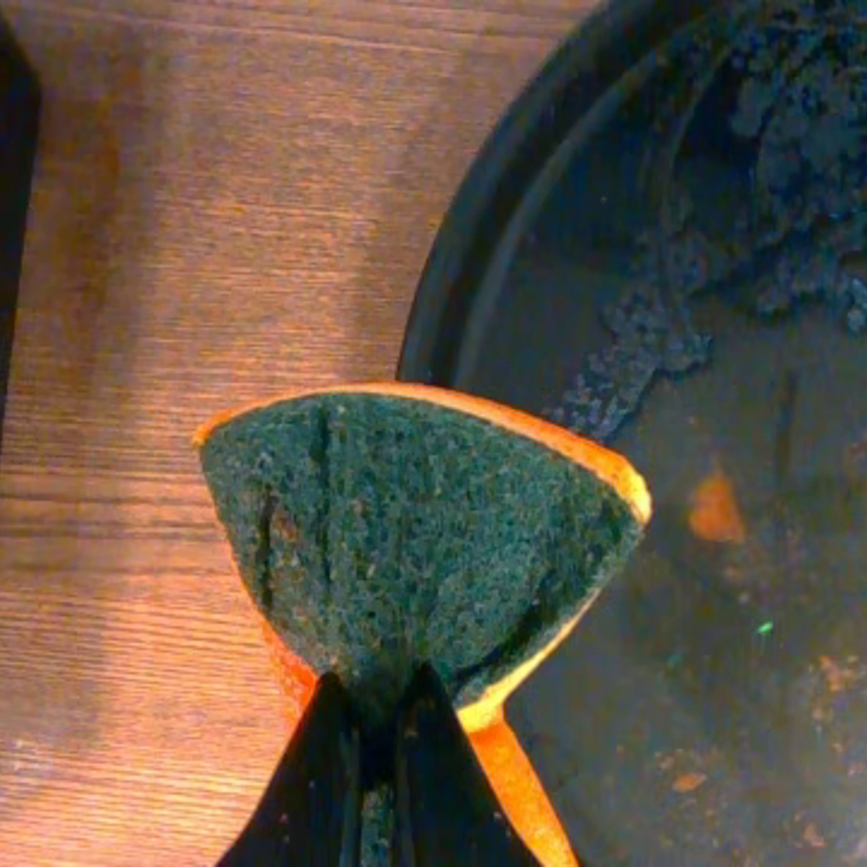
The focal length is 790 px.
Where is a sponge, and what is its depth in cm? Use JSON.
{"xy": [429, 518], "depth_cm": 9.2}
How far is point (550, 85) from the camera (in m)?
0.215
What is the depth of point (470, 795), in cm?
6.6
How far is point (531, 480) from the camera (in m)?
0.094
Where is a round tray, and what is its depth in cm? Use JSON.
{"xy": [848, 687], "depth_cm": 22.7}
